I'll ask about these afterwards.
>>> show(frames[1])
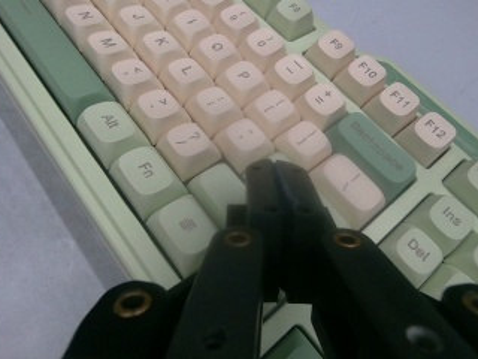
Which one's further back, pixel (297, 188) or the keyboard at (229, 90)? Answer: The keyboard at (229, 90)
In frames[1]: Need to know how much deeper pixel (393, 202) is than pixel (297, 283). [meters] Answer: 0.04 metres
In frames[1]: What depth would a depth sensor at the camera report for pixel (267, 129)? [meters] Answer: 0.13 metres
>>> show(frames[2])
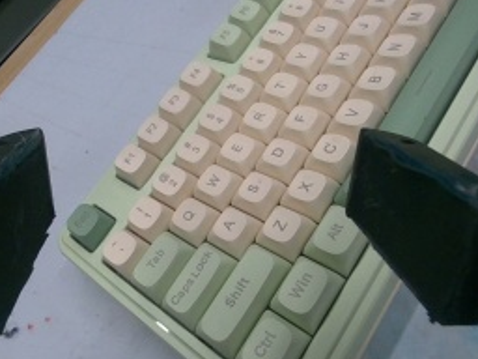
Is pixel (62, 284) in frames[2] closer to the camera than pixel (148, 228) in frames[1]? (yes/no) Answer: No
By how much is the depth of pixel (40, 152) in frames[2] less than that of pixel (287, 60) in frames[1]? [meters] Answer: 0.05 metres
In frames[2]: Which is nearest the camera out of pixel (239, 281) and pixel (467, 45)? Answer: Pixel (239, 281)
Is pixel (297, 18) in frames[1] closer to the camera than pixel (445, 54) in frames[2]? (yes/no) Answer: Yes
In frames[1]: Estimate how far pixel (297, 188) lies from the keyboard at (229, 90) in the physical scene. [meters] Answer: 0.07 metres
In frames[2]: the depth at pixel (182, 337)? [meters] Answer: 0.15 metres
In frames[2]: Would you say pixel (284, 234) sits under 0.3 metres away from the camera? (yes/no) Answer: Yes
